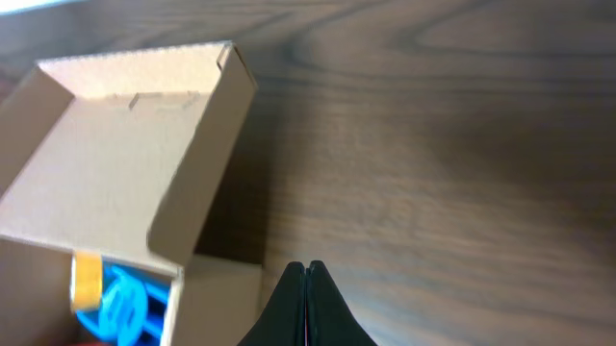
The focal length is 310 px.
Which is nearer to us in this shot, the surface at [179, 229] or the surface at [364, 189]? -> The surface at [179, 229].
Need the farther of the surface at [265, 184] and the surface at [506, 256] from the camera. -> The surface at [265, 184].
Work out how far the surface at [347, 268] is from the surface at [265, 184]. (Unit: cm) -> 9.8 centimeters.
